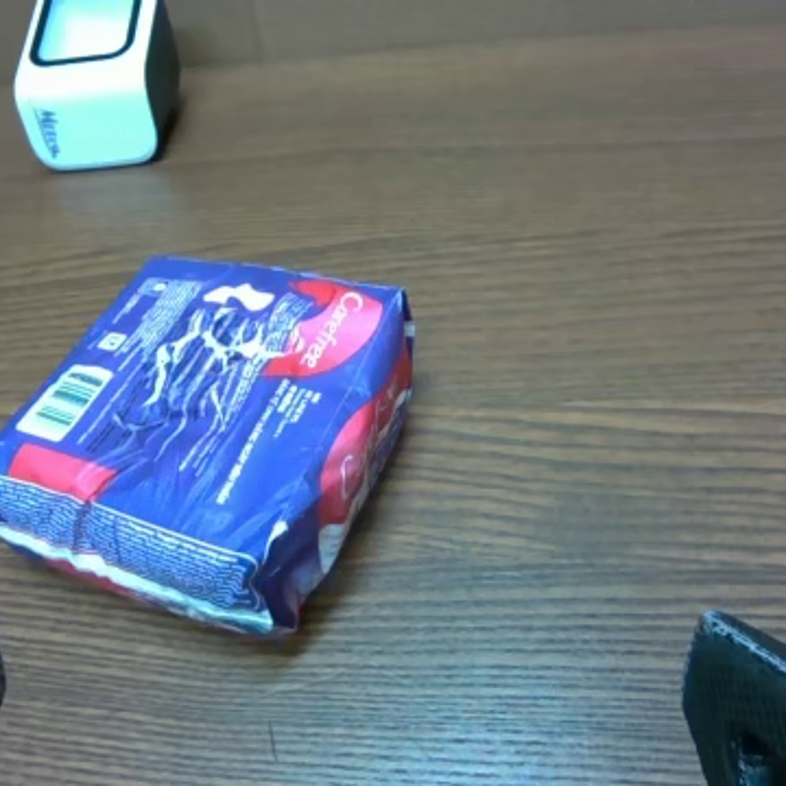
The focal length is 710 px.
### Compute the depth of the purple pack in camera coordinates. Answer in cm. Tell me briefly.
Along the camera's viewing axis, the purple pack is 21.6 cm out.

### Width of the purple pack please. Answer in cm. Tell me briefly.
The purple pack is roughly 11.9 cm across.

